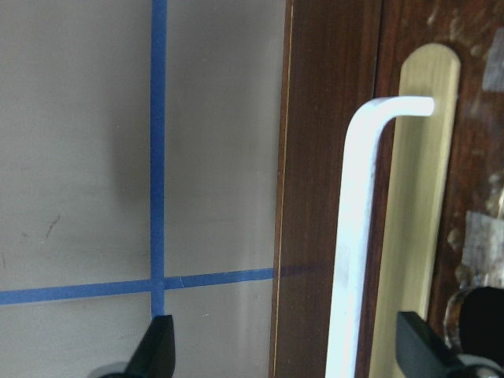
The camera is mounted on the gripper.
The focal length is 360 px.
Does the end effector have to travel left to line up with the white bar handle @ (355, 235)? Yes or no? No.
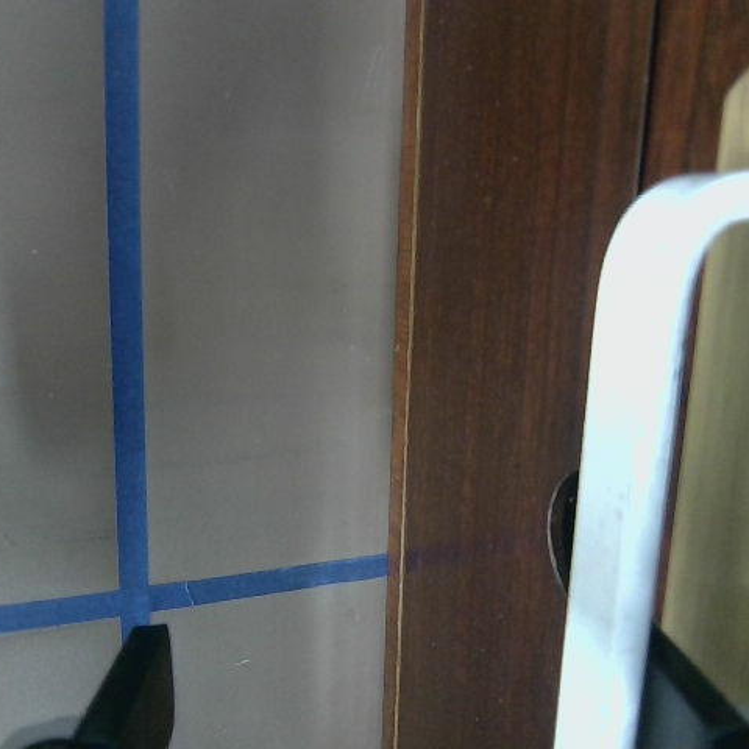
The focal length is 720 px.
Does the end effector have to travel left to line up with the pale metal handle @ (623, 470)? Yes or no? No.
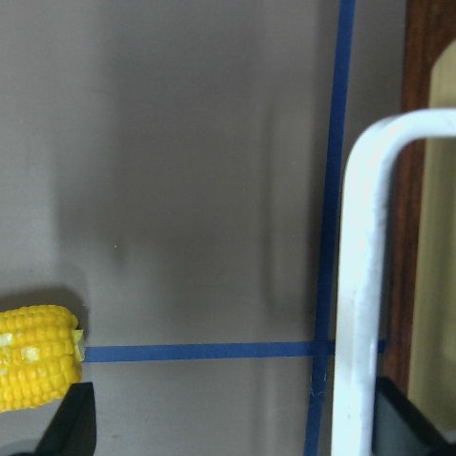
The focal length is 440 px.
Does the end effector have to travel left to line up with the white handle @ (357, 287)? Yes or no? No.
